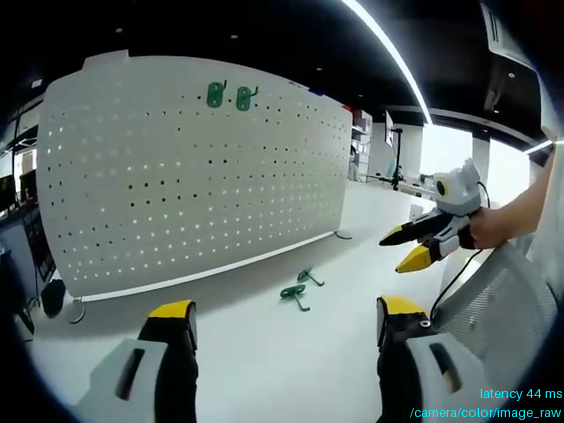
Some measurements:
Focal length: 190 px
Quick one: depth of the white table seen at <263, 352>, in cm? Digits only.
18.4

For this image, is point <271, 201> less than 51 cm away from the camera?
yes

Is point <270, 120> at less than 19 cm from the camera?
no

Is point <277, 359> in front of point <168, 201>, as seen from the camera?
yes

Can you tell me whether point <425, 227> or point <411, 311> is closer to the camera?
point <411, 311>

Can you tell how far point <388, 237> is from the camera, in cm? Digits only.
28.0

